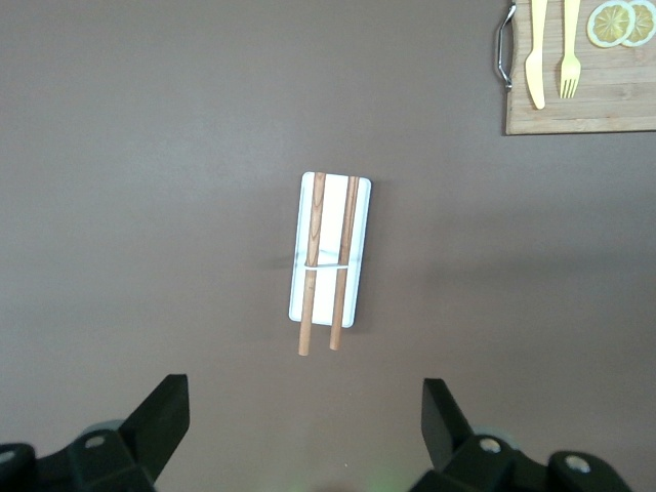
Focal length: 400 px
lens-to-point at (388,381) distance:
67 cm
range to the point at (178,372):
68 cm
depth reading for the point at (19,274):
67 cm
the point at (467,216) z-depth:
62 cm
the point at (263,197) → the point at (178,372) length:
34 cm
